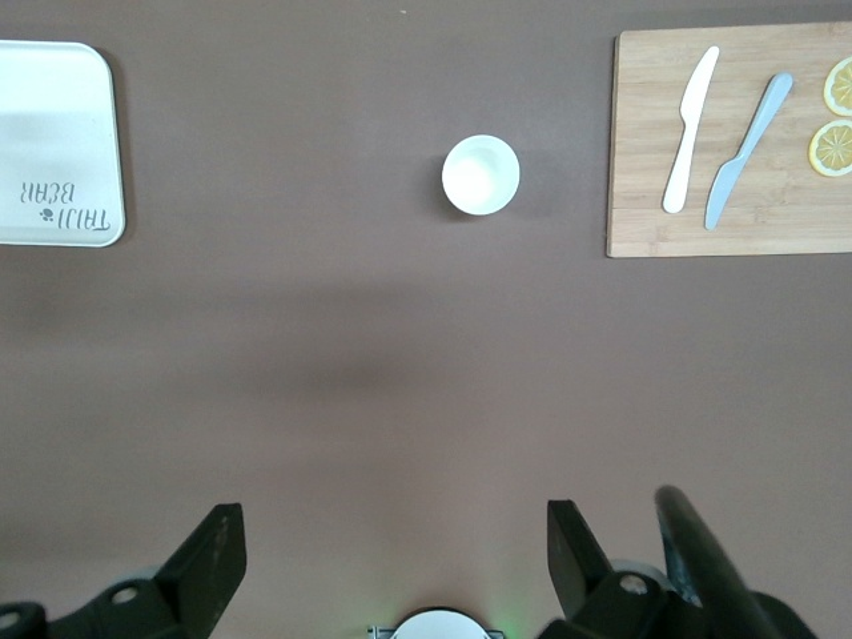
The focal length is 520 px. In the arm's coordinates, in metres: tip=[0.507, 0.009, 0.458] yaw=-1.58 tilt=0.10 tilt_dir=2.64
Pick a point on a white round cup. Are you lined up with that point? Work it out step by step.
White round cup: pixel (481, 176)
Where the gripper would land: (433, 294)
Gap right in the image: about 0.053 m
Gap up in the image: about 0.131 m
Image right, in the arm's axes = (cos(yaw), sin(yaw)) = (cos(-1.58), sin(-1.58)) = (-0.009, -1.000)
Image up, in the arm's axes = (-sin(yaw), cos(yaw)) = (1.000, -0.009)
Move = gap right * image right + gap up * image up = 0.053 * (-0.009, -1.000) + 0.131 * (1.000, -0.009) = (0.131, -0.054) m
Target = tip + move = (0.507, 0.009) + (0.131, -0.054) = (0.638, -0.045) m
Length of the move = sqrt(0.131^2 + (-0.054)^2) = 0.142 m
Lined up (within 0.02 m)? 0.142 >= 0.02, so no
